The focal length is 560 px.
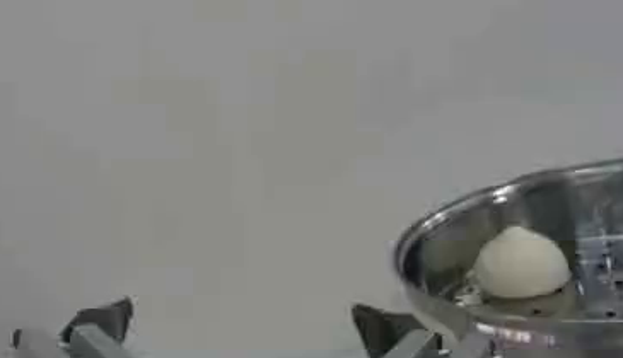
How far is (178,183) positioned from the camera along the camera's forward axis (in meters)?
0.693

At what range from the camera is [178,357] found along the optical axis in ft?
2.448

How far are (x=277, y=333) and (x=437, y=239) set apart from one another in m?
0.305

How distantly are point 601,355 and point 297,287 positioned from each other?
0.445 m

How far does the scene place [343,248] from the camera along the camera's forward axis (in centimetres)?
74.3

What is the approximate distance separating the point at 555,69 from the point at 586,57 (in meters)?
0.035

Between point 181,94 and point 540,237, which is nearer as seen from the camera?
point 540,237

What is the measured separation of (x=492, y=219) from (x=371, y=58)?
0.241 metres

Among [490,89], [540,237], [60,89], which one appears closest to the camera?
[540,237]

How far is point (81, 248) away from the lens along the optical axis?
69.2 centimetres

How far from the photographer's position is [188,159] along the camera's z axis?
0.688 metres

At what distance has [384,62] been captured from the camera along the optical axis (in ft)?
2.272

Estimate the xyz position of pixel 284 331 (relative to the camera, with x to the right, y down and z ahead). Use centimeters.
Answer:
(-3.9, 20.4, 75.9)

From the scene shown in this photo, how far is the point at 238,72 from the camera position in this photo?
0.672 m

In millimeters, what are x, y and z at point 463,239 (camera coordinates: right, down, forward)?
(138, 57, 559)

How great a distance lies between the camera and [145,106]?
666mm

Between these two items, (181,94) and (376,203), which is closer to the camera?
(181,94)

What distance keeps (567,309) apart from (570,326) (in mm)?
181

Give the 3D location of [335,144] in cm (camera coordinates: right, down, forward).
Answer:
(2.6, -4.3, 70.9)

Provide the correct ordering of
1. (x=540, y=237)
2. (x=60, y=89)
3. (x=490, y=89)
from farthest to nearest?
(x=490, y=89) → (x=60, y=89) → (x=540, y=237)

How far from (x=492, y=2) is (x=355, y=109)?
0.640ft

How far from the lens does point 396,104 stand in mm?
707

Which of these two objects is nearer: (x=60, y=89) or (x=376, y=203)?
(x=60, y=89)
